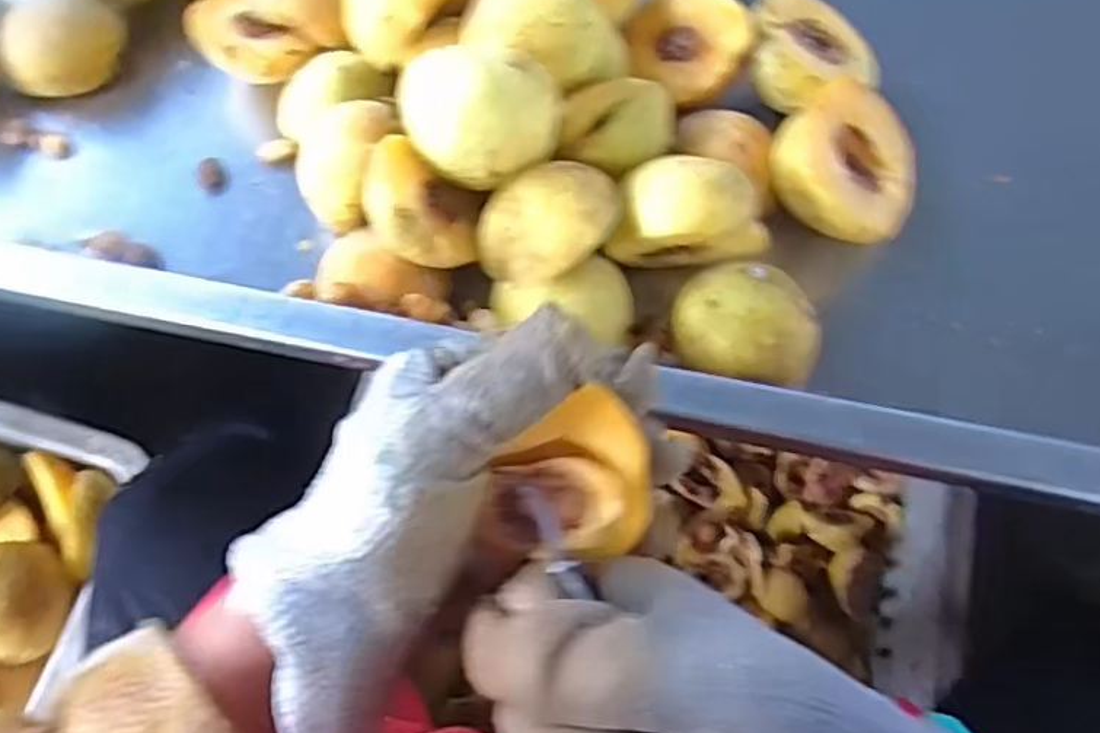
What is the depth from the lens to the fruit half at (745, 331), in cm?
39.5
